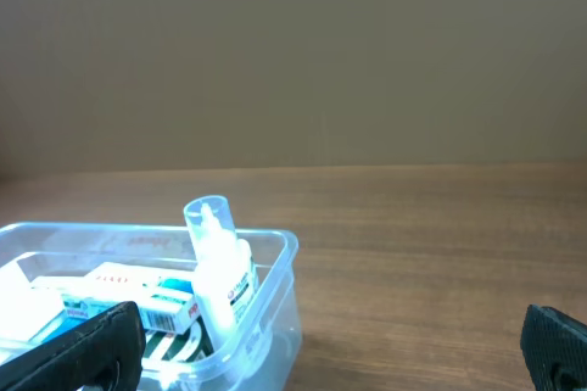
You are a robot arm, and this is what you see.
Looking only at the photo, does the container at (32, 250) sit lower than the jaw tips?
No.

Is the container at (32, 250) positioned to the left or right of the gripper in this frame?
Left.

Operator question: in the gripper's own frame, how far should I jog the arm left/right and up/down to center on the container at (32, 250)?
Left by 31.6cm / down by 15.9cm.

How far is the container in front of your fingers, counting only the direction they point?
25.4cm.

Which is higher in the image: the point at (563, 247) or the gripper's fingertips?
The point at (563, 247).

